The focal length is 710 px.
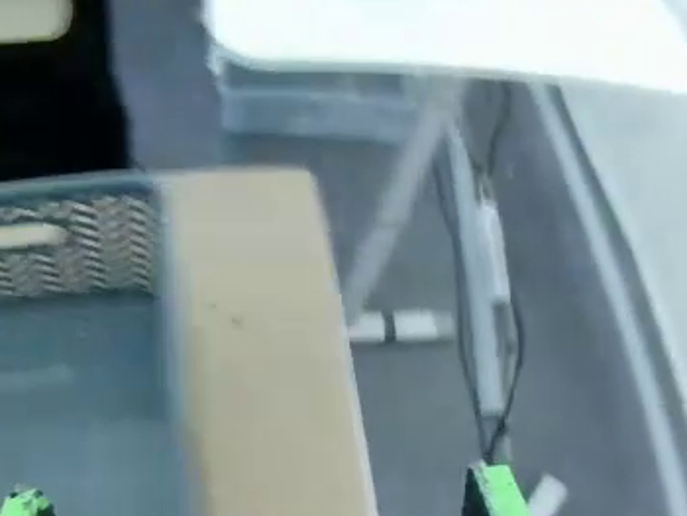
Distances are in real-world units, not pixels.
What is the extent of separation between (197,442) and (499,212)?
1421mm

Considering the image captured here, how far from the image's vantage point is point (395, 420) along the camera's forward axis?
4.698 ft

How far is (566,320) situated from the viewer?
1.630 meters

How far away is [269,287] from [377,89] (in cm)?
142.0

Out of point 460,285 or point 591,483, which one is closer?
point 591,483

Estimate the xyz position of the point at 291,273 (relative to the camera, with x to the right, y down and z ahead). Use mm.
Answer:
(-38, 11, 530)

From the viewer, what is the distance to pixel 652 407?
1541mm

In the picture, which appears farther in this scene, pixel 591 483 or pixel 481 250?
pixel 481 250

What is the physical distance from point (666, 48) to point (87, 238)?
2.380ft

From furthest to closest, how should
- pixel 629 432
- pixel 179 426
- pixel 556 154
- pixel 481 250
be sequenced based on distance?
pixel 556 154 > pixel 481 250 > pixel 629 432 > pixel 179 426

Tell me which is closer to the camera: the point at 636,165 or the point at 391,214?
the point at 391,214

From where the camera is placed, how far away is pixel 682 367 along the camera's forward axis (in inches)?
59.21

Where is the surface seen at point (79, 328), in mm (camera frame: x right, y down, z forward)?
(-183, 47, 473)

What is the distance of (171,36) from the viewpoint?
75.23 inches

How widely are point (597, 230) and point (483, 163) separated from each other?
13.43 inches

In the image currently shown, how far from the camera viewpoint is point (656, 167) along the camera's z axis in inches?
62.43

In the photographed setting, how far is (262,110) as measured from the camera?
170.0 centimetres

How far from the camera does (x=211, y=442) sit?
45.2cm

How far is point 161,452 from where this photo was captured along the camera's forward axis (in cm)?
43.7

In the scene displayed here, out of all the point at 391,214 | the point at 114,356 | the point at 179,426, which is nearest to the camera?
the point at 179,426

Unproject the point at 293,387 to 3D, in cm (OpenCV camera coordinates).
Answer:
(-3.4, 8.8, 48.3)

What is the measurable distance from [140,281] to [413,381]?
107.0 centimetres

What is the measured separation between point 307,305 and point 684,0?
4.507ft
